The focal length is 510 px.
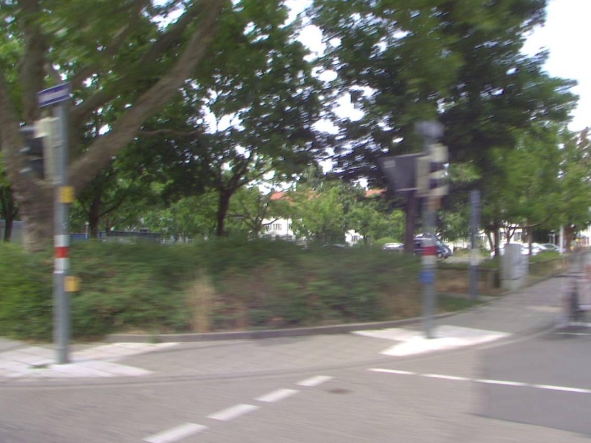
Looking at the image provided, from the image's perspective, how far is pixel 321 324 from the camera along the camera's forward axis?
29.3 ft

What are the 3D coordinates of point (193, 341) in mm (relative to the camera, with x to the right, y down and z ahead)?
(-1610, 1838, 8276)

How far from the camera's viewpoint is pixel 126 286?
9.08 metres

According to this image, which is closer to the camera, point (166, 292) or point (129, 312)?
point (129, 312)

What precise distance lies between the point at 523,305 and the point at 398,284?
16.2 feet

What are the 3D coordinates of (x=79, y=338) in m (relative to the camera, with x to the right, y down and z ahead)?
(-3.38, 1.79, 8.40)

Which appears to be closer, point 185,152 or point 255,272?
point 255,272

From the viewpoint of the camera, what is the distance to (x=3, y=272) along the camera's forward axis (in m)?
8.96

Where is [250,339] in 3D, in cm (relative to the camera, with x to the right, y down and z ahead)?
(-73, 185, 841)

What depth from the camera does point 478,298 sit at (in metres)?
12.8

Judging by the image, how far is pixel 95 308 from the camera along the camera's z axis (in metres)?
8.49

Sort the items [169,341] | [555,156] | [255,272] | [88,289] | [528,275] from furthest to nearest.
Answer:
[555,156]
[528,275]
[255,272]
[88,289]
[169,341]

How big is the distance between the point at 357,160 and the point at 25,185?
39.2ft

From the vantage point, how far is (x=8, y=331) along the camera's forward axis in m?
8.76

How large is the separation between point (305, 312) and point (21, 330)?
14.9 feet

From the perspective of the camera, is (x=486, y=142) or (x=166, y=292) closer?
(x=166, y=292)

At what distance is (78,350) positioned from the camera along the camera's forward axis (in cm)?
789

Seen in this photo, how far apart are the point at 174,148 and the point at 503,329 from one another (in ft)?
47.2

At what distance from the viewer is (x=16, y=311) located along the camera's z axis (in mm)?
8624

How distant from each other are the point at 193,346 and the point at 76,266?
2798mm

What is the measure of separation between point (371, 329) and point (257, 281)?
2.23m

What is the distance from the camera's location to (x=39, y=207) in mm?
9658

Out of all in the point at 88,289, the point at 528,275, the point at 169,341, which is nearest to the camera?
the point at 169,341
